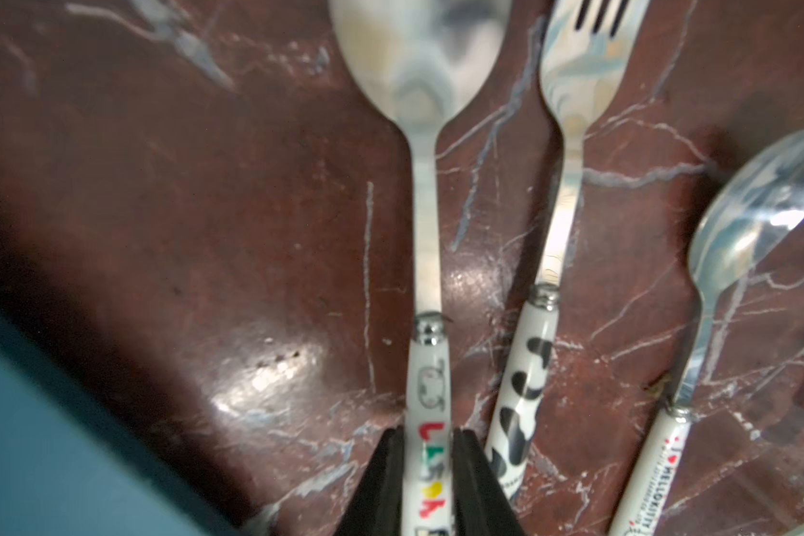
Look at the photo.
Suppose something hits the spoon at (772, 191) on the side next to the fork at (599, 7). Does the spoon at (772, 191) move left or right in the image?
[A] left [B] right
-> B
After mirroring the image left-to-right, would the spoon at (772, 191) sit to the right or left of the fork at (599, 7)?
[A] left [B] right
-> A
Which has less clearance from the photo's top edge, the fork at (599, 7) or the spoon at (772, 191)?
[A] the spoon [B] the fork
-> B
